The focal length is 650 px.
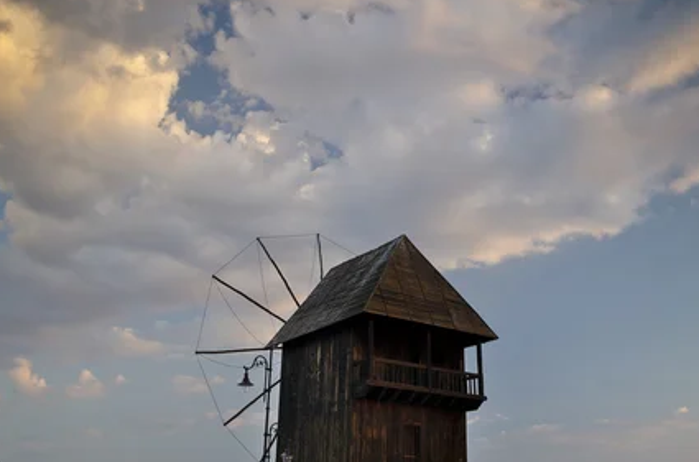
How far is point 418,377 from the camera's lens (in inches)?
1048

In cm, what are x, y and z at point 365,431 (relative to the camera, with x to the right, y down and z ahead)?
(65, 793, 2535)

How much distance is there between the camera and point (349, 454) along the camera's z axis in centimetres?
2496

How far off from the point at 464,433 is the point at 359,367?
6.05 metres

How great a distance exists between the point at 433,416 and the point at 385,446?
2741mm

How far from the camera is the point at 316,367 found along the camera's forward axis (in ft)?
93.4

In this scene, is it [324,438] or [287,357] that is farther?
[287,357]

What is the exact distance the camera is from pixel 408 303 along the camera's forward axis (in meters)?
27.5

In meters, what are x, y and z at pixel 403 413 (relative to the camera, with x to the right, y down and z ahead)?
(2.23, 7.55, 26.43)

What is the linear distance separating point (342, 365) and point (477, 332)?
6.38 meters

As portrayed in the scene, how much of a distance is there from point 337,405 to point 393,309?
446 centimetres

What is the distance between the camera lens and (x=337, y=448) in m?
25.6

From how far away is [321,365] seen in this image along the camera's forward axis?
28.2 m

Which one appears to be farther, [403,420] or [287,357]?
[287,357]

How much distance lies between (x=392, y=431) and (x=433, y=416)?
7.46 feet

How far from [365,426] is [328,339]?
438 cm

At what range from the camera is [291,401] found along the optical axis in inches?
1164

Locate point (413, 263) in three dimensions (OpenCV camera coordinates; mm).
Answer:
(2976, 1611, 29914)

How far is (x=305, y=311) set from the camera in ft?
105

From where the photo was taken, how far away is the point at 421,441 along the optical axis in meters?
26.5
